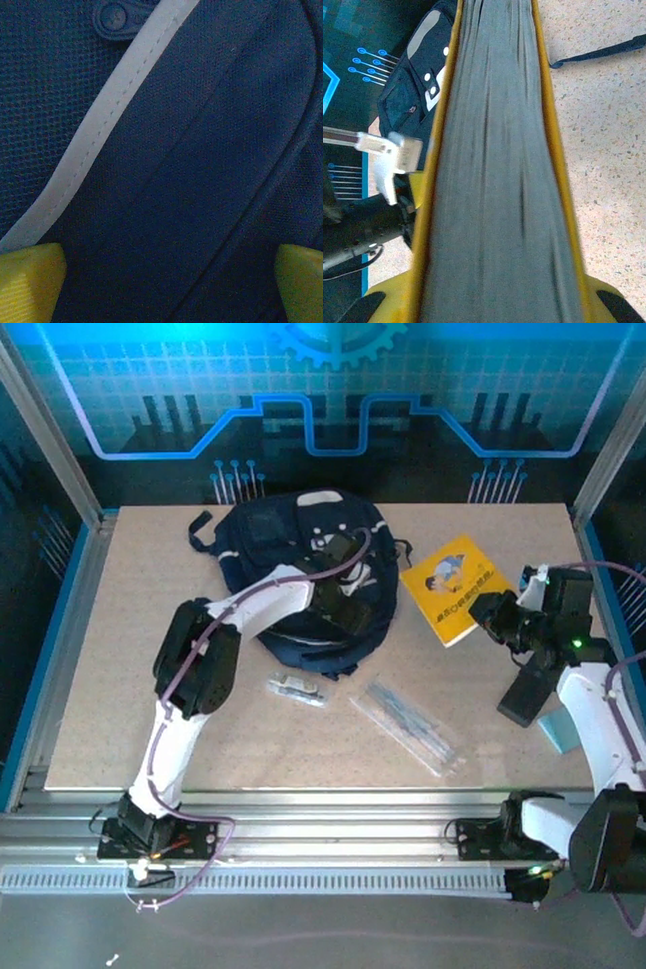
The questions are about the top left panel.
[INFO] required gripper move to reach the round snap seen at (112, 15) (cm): left: 1.9, up: 7.7, forward: 2.8
